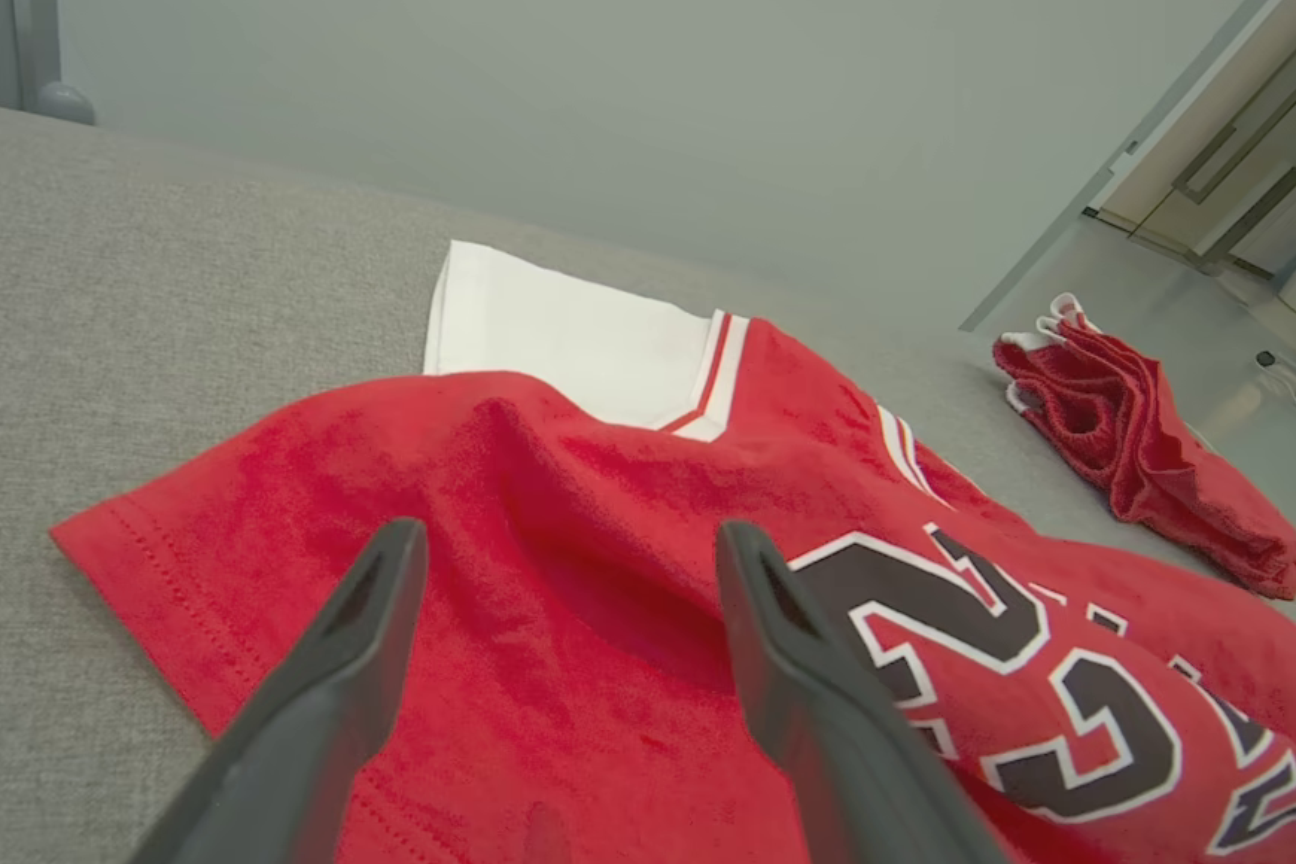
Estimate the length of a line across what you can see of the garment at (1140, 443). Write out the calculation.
Physical span ≈ 19.9 cm
Edges: (1035, 332), (1287, 598)
Span in the image = √((1287 − 1035)² + (598 − 332)²) = 366 px
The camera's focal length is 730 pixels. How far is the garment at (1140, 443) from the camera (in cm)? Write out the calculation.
Depth = focal length × physical span ÷ span in the image = 730 × 19.9 ÷ 366 = 39.7 cm
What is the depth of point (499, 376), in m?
0.18
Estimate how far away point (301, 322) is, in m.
0.24
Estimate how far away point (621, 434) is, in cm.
18.2
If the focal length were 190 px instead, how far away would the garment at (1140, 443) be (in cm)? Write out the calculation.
Depth = focal length × physical span ÷ span in the image = 190 × 19.9 ÷ 366 = 10.3 cm
